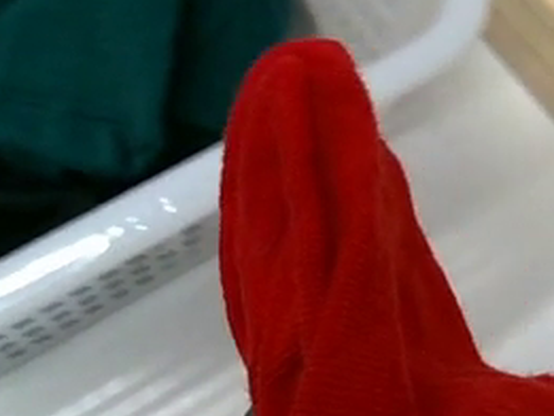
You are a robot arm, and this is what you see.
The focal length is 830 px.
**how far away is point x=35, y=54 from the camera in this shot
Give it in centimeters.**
I'd estimate 27.4 centimeters.

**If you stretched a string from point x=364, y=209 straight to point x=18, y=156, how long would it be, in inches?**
approx 8.7 inches

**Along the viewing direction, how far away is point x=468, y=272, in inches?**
Point x=468, y=272 sits about 12.7 inches away.

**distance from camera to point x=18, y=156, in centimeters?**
Close to 29.1 centimeters.

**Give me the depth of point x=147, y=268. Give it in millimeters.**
Maybe 291 millimeters.

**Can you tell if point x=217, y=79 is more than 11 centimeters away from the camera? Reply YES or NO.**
YES

